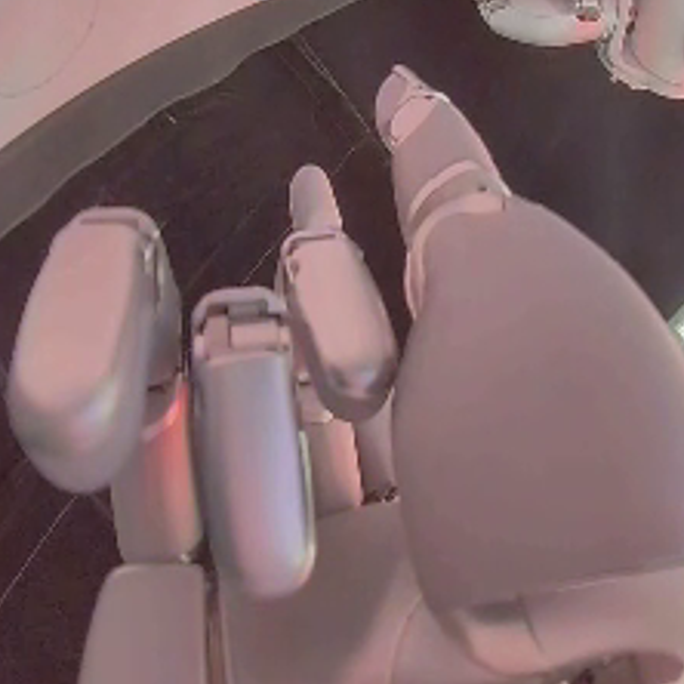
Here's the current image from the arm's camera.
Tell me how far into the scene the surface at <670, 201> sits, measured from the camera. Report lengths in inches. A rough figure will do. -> approx. 34in
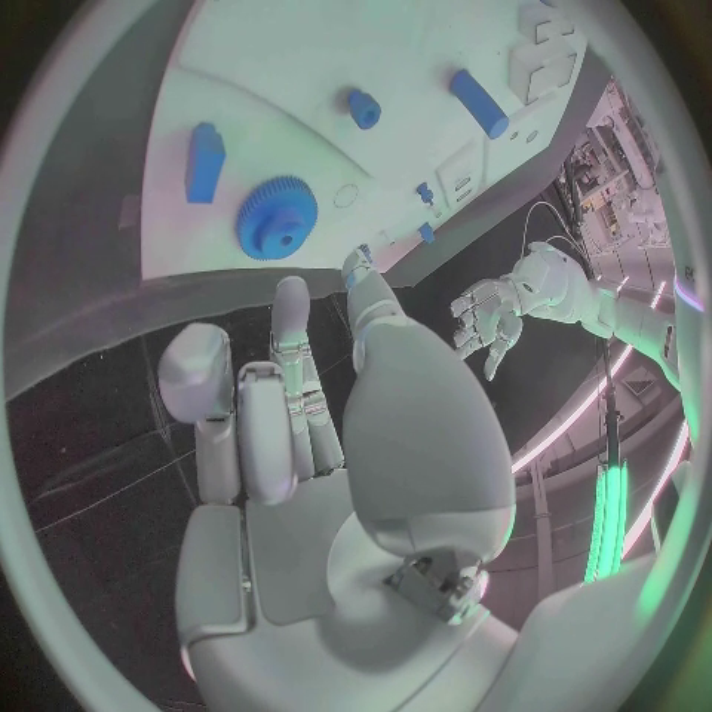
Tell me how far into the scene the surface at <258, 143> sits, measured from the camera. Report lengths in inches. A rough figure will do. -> approx. 3in
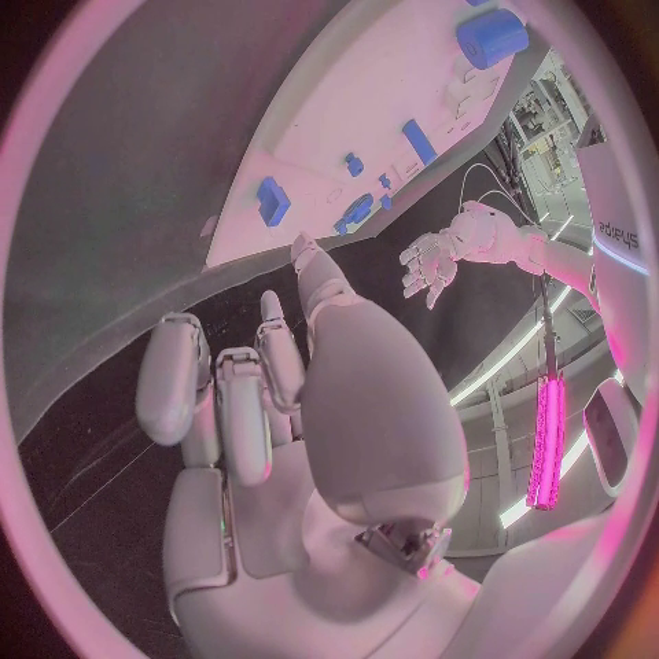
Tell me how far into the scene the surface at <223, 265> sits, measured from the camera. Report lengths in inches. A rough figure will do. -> approx. 8in
